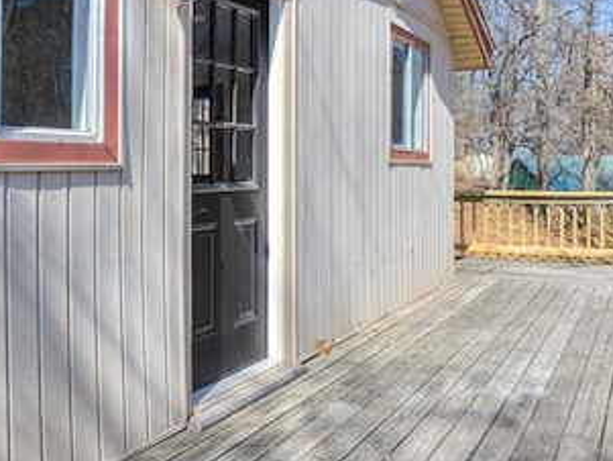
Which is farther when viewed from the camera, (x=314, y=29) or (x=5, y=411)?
(x=314, y=29)

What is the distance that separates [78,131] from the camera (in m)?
2.59

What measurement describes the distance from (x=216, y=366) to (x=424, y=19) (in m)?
4.04

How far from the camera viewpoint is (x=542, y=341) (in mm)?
4605

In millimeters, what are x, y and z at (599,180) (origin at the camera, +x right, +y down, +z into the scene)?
(7699, -1326, 18150)

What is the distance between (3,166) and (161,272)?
919mm

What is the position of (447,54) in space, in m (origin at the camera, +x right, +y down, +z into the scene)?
(1.44, -1.80, 7.04)

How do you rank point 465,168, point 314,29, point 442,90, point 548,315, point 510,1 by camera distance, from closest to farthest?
point 314,29 → point 548,315 → point 442,90 → point 510,1 → point 465,168

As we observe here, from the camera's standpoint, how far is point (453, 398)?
3.50m

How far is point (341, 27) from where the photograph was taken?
4.61m

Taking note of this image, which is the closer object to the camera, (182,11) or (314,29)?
(182,11)

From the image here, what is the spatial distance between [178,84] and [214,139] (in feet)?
1.73

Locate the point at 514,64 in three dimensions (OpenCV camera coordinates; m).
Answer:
(4.68, -3.75, 15.49)

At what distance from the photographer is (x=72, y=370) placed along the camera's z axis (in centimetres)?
257

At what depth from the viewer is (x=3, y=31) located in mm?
2283

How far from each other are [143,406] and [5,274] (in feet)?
2.95

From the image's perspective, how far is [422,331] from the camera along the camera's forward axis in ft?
16.3

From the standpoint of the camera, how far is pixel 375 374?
3971 millimetres

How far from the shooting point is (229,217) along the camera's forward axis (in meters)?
3.63

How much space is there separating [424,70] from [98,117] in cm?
434

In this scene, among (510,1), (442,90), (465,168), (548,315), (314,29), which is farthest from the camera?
(465,168)

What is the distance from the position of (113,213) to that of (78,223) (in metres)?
0.19

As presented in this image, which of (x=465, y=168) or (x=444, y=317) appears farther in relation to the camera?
(x=465, y=168)
